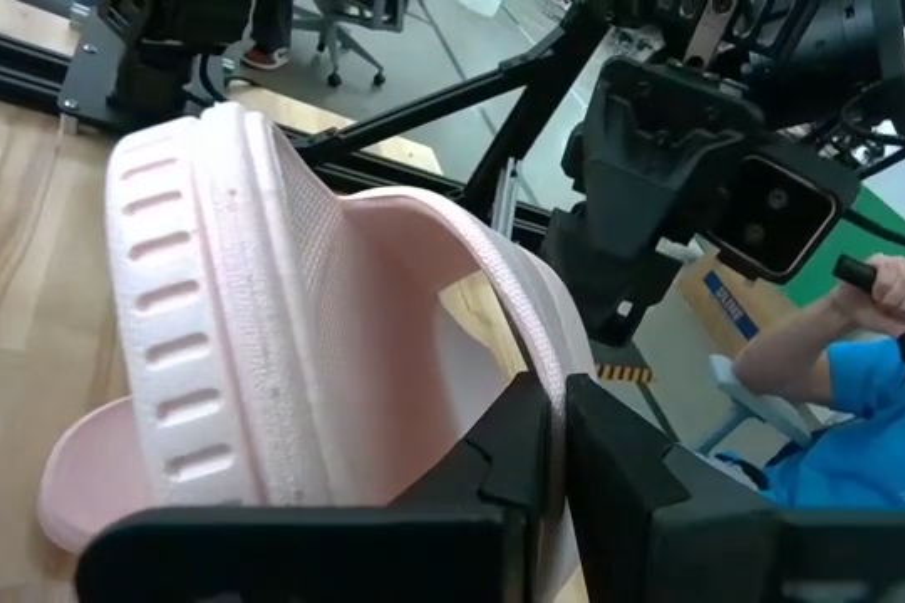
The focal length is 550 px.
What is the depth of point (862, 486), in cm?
88.3
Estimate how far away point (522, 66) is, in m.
0.598
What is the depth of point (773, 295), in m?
3.094
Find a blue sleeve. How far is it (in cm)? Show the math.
Position in the image: (867, 365)
Endpoints: (866, 342), (871, 413)
Apparent span = √((871 − 866)² + (413 − 342)²) = 71 px
Real span ≈ 12.2 cm
Depth = focal length × real span / apparent span = 550 × 12.2 / 71 = 94.5 cm
